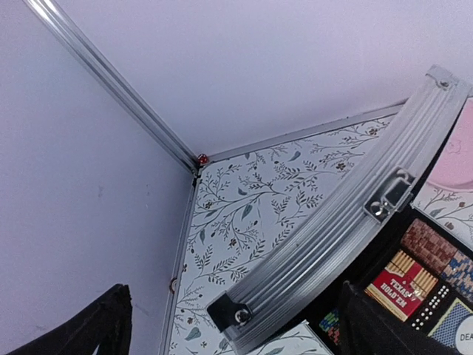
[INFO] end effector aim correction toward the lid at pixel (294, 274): right: 2.6 cm, up: 0.3 cm
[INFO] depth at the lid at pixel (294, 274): 10.3 cm
